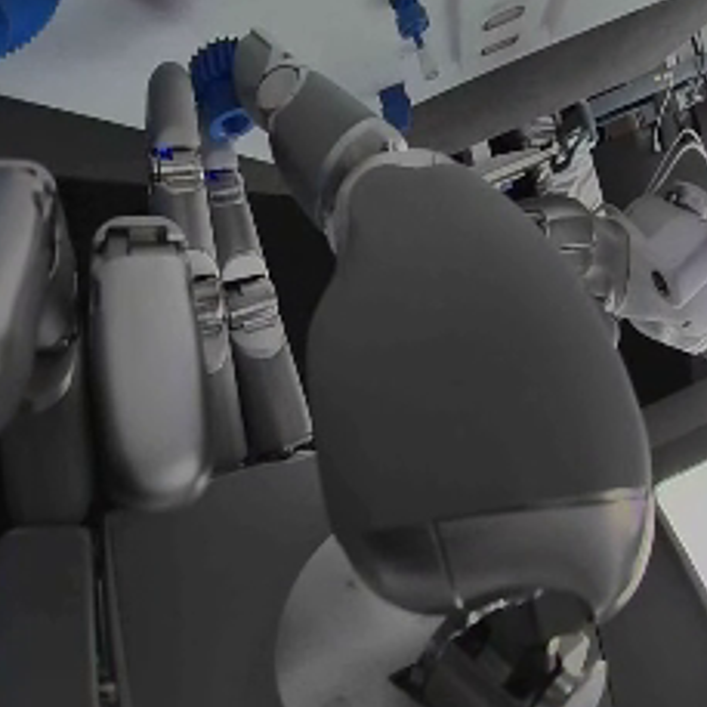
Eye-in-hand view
Find the distance between the surface at <20, 60> and the camera. Measure in millimetres.
91 mm
Which is closer: the surface at <189, 32>, the surface at <54, 143>?
the surface at <189, 32>
How far does the surface at <643, 137> lie from the point of view of this shot? Measure in millimetres.
1234 mm
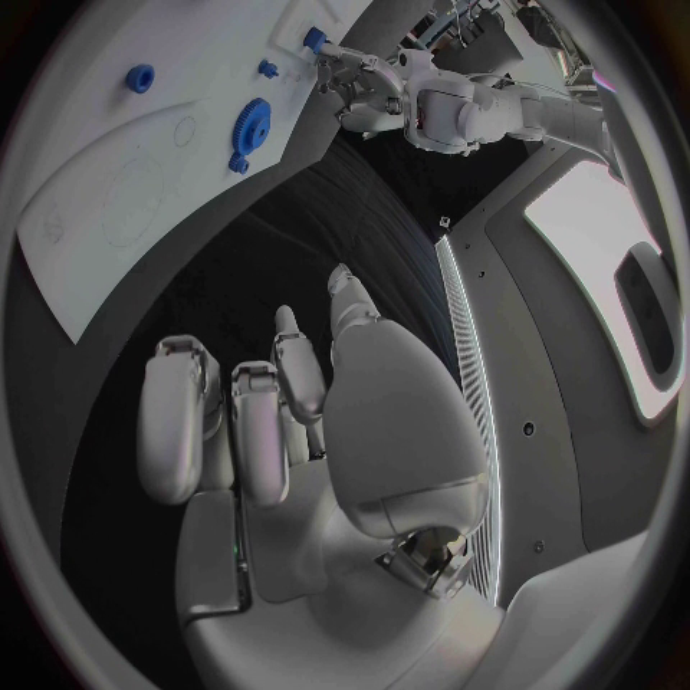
Find the distance between the surface at <408, 154> and the camera. Measure in millimetres.
2240 mm
Which is closer: the surface at <423, 190>, the surface at <187, 214>?
the surface at <187, 214>
How far does the surface at <477, 236> lie from the point of view of this shot? Measure in millimetres.
2194 mm
